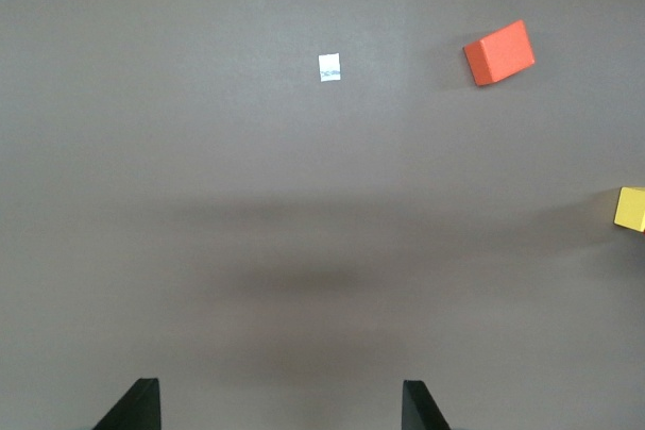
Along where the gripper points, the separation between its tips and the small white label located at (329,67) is 34.6 cm.
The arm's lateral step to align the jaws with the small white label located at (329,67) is 3.5 cm to the right.
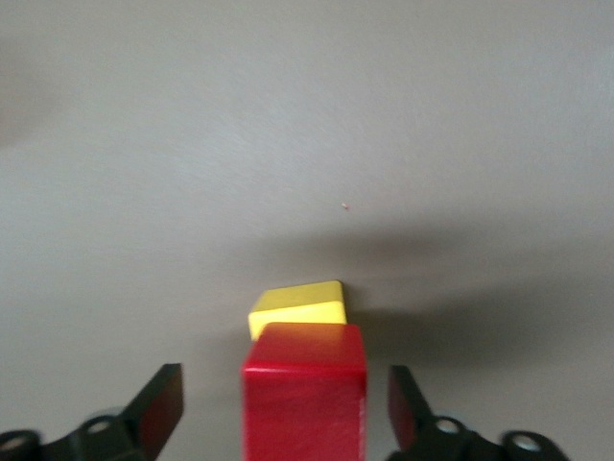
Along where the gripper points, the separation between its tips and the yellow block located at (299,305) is 4.2 cm.
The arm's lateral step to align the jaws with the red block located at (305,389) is 0.9 cm to the right.
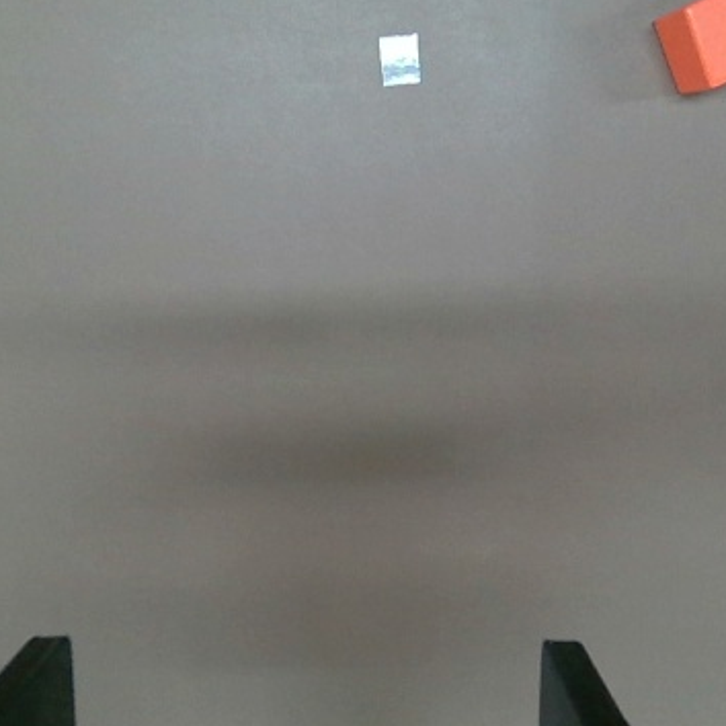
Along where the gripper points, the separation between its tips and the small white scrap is 35.3 cm.
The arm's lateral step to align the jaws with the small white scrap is 3.6 cm to the right.
